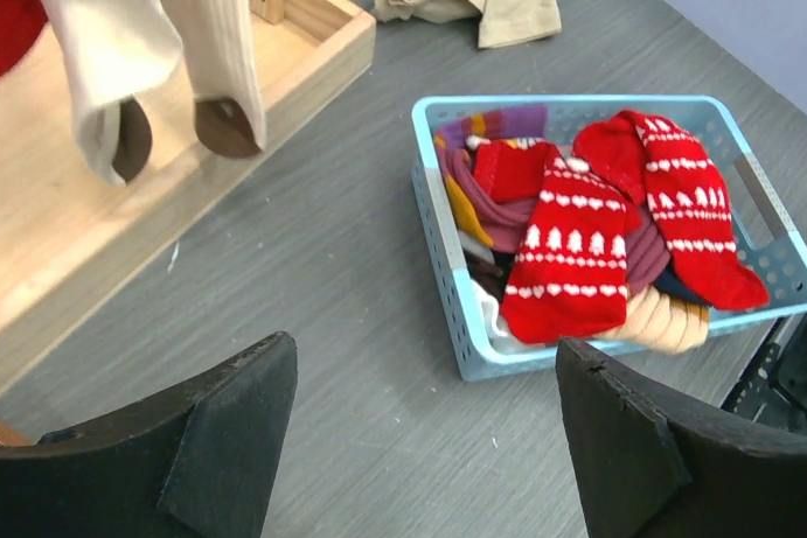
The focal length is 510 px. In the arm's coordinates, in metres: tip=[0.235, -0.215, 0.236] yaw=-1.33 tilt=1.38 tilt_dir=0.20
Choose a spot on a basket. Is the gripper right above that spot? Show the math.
Basket: at (592, 103)
Where the gripper would land: (362, 464)
Error right in the image ≈ 0.166 m
Error up in the image ≈ 0.277 m
Image right, in the arm's axes = (cos(yaw), sin(yaw)) = (cos(-1.33), sin(-1.33)) = (0.238, -0.971)
Image up, in the arm's axes = (-sin(yaw), cos(yaw)) = (0.971, 0.238)
Move = error right × image right + error up × image up = 0.166 × (0.238, -0.971) + 0.277 × (0.971, 0.238) = (0.308, -0.095) m
Goal = tip + move = (0.235, -0.215) + (0.308, -0.095) = (0.543, -0.310) m
Length of the move = √(0.308² + (-0.095)²) = 0.322 m
Lined up (within 0.02 m)? 0.322 ≥ 0.02, so no
